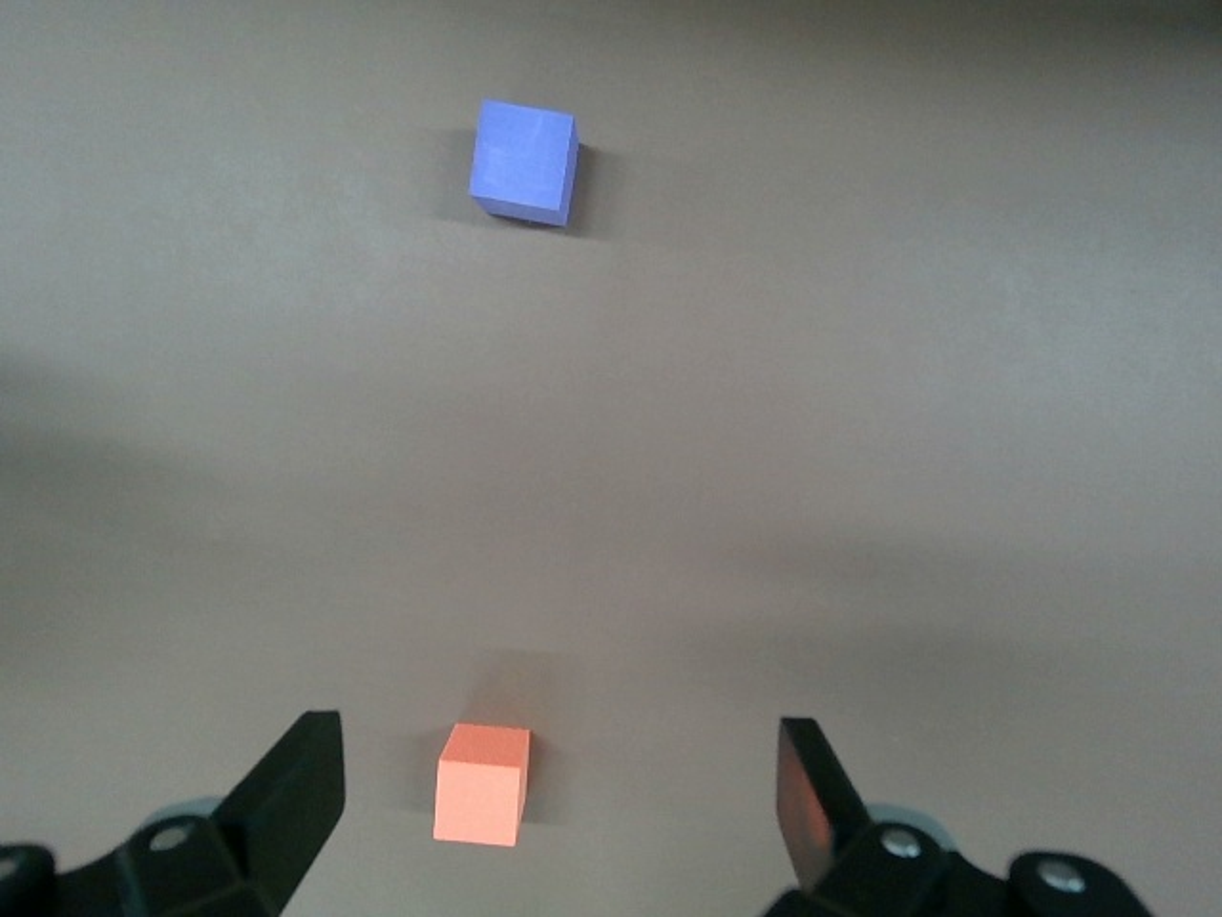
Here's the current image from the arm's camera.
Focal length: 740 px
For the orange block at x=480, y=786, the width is 6.7 cm.
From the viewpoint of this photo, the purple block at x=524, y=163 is 46.9 cm away.
